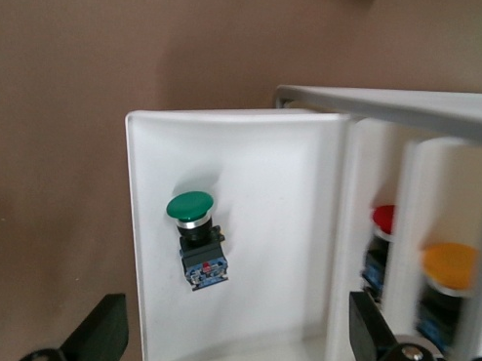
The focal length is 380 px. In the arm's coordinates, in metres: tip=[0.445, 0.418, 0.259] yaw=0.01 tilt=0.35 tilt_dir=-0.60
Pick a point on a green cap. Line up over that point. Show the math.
Green cap: at (189, 206)
Where the gripper would land: (191, 174)
Offset right in the image ≈ -0.005 m
Offset up in the image ≈ -0.019 m
Image right, in the arm's axes = (cos(yaw), sin(yaw)) = (cos(0.01), sin(0.01)) = (1.000, 0.010)
Image up, in the arm's axes = (-sin(yaw), cos(yaw)) = (-0.010, 1.000)
Move = offset right × image right + offset up × image up = -0.005 × (1.000, 0.010) + (-0.019) × (-0.010, 1.000) = (-0.005, -0.019) m
Goal = tip + move = (0.445, 0.418) + (-0.005, -0.019) = (0.440, 0.399) m
Distance to move = √((-0.005)² + (-0.019)²) = 0.01965 m
Lined up before moving (within 0.02 m)? 0.01965 < 0.02, so yes
